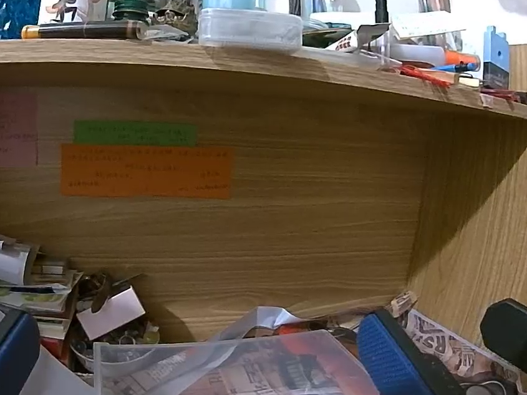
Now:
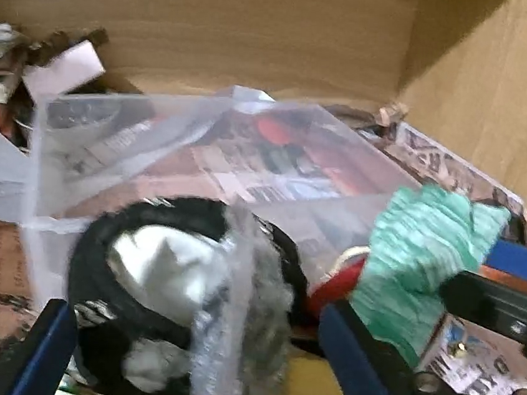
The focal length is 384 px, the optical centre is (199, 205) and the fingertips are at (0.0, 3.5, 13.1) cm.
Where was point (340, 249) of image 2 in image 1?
out of view
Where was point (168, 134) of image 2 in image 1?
[200, 359]
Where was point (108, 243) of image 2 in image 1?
out of view
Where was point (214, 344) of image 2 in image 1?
out of view
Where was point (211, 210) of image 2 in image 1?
out of view
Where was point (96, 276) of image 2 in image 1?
out of view
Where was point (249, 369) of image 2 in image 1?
out of view
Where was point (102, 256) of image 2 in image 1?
out of view
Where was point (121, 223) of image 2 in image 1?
out of view
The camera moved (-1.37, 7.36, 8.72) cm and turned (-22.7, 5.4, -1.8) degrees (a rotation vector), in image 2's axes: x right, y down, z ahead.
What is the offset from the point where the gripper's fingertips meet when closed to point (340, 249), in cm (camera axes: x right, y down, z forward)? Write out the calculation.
Same point in image 1: out of view, so can't triangulate
Estimated depth ≈ 24.0 cm
Right of the camera ≈ 9.3 cm
Down from the camera ≈ 2.9 cm
From the fingertips = (right, down, depth) − fingertips = (9.3, 2.9, 24.0) − (0.0, 3.5, 13.1) = (9.3, -0.6, 10.9) cm
Between the fingers? no
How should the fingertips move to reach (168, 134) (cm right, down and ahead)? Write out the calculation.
Same point in image 1: (200, 359)
Lens distortion: too large to triangulate
Estimated depth ≈ 35.2 cm
Right of the camera = (x − centre x) × depth ÷ focal length = (168 − 199) × 35.2 ÷ 384 = -2.8 cm
Down from the camera = (y − centre y) × depth ÷ focal length = (134 − 205) × 35.2 ÷ 384 = -6.5 cm
From the fingertips = (right, down, depth) − fingertips = (-2.8, -6.5, 35.2) − (0.0, 3.5, 13.1) = (-2.8, -10.0, 22.1) cm
Between the fingers? no
